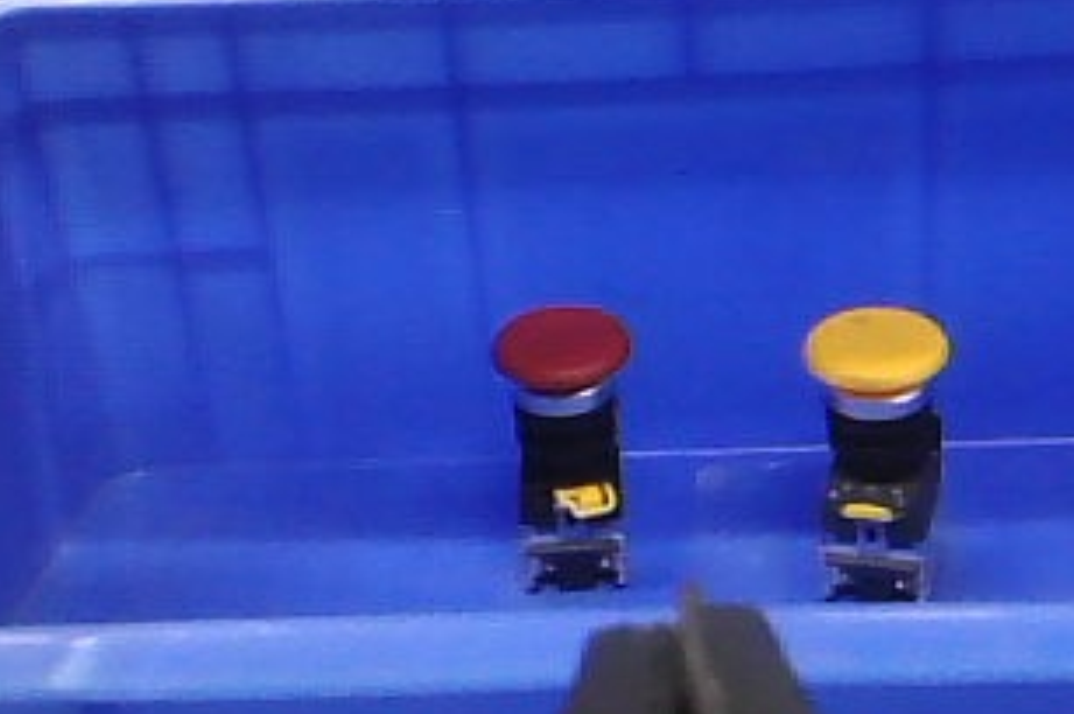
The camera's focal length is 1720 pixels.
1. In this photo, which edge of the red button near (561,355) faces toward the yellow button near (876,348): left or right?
Right.
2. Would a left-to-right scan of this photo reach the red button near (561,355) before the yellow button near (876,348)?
Yes.
